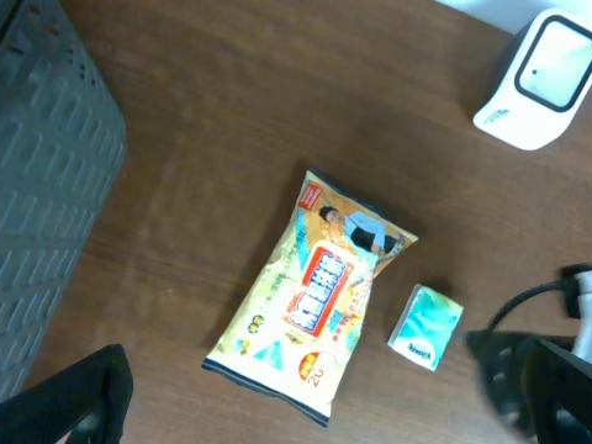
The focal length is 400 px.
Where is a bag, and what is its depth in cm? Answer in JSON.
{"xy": [286, 344], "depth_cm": 39.5}
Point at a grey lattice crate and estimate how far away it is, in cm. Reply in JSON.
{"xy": [35, 136], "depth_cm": 23.3}
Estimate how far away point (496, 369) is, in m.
0.333
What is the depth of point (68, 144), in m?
0.278
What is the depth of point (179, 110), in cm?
43.0
